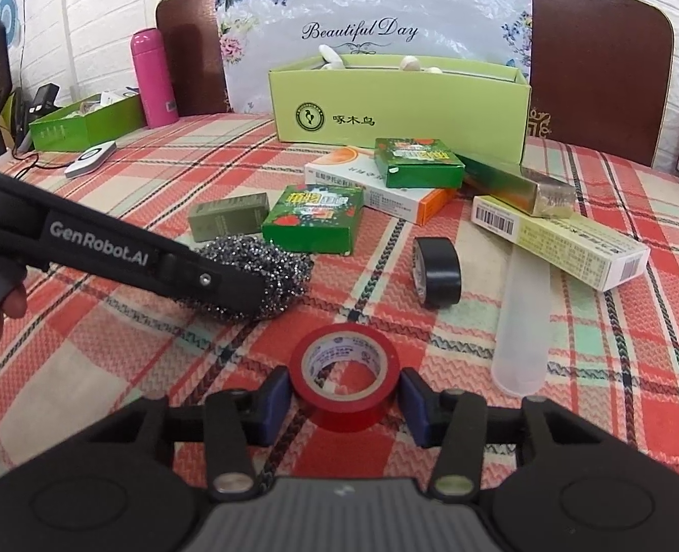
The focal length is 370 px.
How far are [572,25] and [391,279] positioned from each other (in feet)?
1.44

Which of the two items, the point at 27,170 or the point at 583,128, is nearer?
the point at 583,128

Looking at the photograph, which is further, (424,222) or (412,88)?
(412,88)

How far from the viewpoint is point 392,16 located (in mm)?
425

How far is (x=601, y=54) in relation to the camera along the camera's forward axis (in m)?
0.34

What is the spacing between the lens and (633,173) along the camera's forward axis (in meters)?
0.34

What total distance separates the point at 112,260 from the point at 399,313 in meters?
0.15

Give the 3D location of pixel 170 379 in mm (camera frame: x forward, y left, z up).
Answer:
(170, 84, -51)

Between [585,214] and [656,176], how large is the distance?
7.94 inches

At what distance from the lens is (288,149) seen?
0.41m

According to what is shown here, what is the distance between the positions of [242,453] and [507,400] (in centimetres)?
13.1

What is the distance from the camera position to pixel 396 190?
27.4 centimetres

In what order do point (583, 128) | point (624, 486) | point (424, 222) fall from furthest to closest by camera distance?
point (583, 128)
point (424, 222)
point (624, 486)

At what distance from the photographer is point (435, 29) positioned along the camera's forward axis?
415mm

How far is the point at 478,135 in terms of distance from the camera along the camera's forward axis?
339 mm

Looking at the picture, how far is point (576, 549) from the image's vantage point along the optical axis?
3.4 centimetres

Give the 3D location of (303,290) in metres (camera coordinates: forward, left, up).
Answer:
(0.198, 0.019, -0.008)

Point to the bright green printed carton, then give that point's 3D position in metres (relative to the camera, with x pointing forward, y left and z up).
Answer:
[314, 219], at (0.246, 0.016, 0.037)
